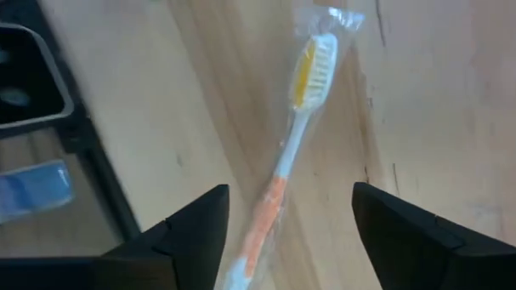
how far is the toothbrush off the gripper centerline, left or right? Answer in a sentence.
The lateral move that lines the hand up with the toothbrush is 0.7cm to the right.
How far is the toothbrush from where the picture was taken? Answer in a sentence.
In camera coordinates, the toothbrush has a depth of 11.0cm.
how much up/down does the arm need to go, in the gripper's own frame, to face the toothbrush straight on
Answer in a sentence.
The TCP, moving up or down in the tool frame to center on the toothbrush, needs to go 4.7cm up.
